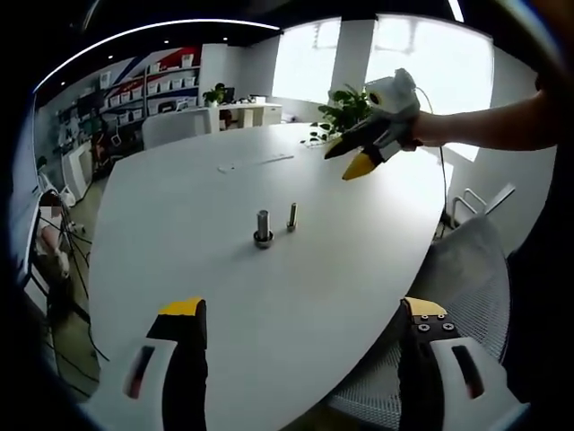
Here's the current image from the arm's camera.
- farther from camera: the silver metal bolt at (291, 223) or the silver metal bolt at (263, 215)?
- The silver metal bolt at (291, 223).
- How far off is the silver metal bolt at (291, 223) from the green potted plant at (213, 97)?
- Approx. 317.0 cm.
